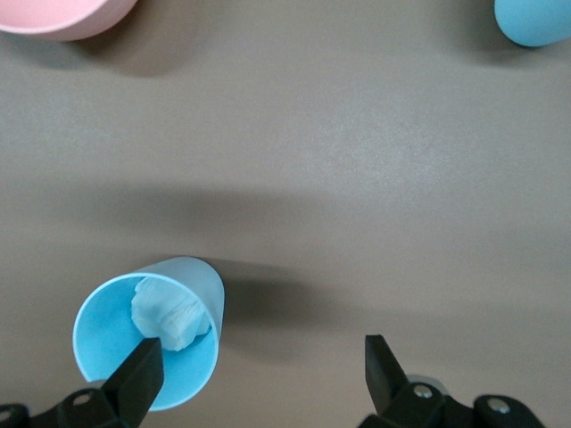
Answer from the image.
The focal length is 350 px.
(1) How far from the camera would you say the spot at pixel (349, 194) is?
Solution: 24.3 cm
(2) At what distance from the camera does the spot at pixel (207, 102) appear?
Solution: 23.9 cm
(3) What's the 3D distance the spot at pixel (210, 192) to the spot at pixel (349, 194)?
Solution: 9.9 cm
